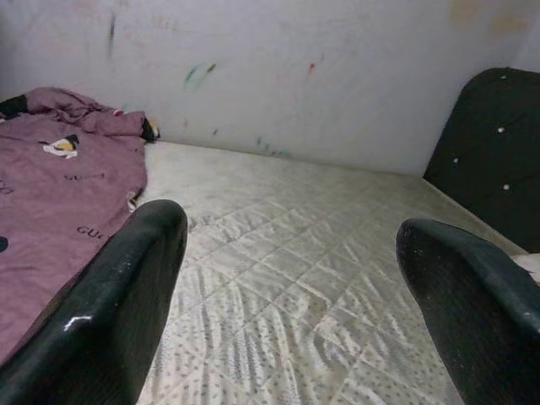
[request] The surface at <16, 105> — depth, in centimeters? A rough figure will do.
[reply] Around 112 cm.
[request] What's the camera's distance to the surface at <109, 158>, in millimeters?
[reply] 1017 mm or so.
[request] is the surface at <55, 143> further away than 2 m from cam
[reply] No
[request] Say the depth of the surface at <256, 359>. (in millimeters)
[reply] It's roughly 567 mm from the lens.
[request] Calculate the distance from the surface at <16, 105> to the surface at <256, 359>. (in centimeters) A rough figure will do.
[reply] 114 cm
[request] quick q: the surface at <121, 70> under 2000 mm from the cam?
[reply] Yes
